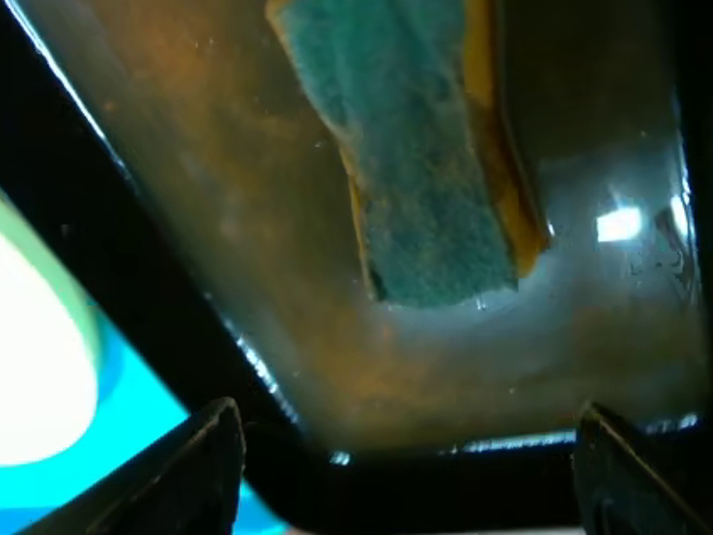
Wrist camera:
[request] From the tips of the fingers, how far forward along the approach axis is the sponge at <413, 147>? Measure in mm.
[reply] 71
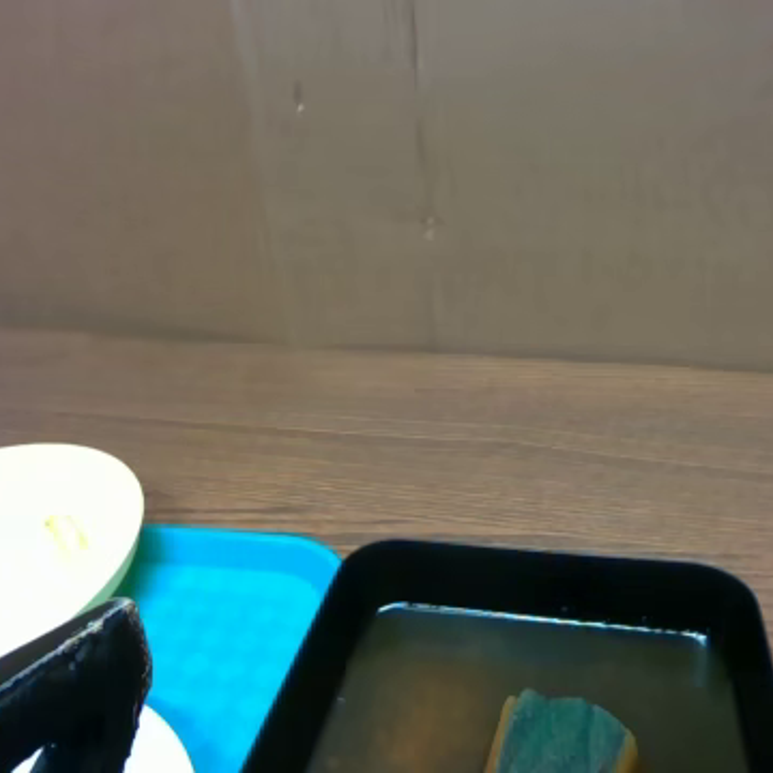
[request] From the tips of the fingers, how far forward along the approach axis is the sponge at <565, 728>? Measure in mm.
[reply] 119
